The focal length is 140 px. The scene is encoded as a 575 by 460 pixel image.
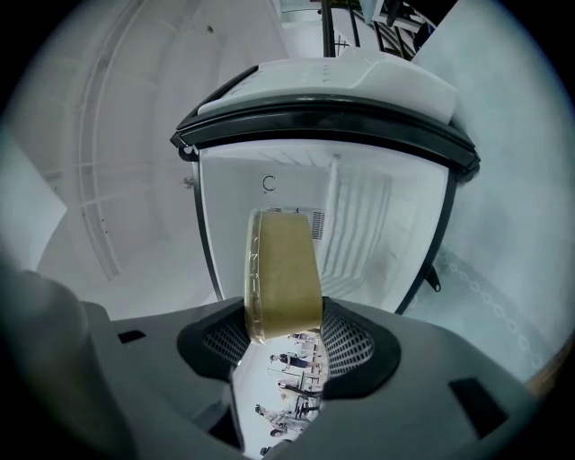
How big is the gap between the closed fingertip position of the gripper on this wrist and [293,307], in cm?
2.5

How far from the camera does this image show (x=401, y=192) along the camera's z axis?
0.819 feet

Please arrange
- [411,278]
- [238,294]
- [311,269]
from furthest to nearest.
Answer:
1. [238,294]
2. [411,278]
3. [311,269]

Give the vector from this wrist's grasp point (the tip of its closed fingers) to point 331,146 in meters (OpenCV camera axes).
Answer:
(0.062, -0.164, 0.052)

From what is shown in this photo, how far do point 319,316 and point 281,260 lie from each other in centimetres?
4.9

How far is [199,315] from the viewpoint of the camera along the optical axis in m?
0.060

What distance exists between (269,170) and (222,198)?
0.566 ft

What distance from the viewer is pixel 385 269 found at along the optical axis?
11.25 inches

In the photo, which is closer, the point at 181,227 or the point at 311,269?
the point at 311,269

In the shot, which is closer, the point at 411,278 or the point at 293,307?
the point at 293,307

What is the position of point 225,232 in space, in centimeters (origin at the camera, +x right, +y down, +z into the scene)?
(-14.8, 0.3, 29.8)

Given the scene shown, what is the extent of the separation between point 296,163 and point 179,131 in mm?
238

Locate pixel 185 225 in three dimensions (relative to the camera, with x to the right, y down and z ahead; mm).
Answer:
(-1878, -106, 2125)

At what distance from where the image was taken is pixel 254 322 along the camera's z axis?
0.258ft

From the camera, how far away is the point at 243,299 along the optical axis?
0.093 metres

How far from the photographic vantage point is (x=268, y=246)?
0.102 meters

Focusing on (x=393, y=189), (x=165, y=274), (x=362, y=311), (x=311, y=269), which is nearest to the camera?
(x=362, y=311)

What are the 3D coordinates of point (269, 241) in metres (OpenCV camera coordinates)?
(-0.015, 0.008, 0.104)

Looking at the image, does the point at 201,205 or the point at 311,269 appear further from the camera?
the point at 201,205

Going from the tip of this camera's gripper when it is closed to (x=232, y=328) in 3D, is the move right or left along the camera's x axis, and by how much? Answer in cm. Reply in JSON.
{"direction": "left", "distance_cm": 2.8}

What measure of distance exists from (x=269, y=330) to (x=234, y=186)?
0.307m

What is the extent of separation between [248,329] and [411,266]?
0.935 ft

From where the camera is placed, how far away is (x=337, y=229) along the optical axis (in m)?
0.398

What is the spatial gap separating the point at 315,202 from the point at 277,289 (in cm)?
33.2

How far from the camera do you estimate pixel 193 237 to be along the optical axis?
6.753 ft

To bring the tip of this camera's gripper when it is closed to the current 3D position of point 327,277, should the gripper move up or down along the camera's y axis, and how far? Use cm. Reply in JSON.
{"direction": "down", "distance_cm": 10.8}

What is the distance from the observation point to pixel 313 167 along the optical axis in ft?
1.137
